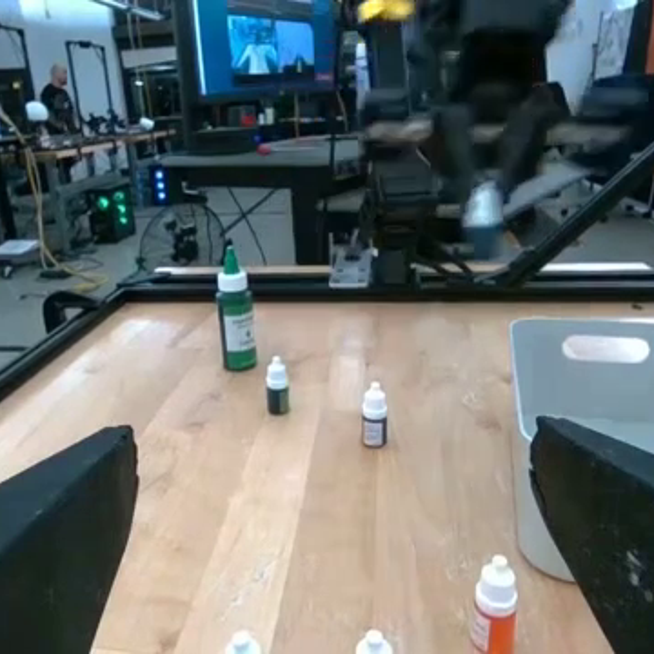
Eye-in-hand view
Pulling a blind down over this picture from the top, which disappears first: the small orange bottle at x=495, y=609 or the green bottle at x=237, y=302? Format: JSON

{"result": "the green bottle"}

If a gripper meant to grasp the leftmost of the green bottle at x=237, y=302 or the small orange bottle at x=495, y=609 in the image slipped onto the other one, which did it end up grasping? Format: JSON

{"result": "the small orange bottle"}

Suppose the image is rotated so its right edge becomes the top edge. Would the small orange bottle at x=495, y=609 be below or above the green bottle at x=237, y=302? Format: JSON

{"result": "above"}

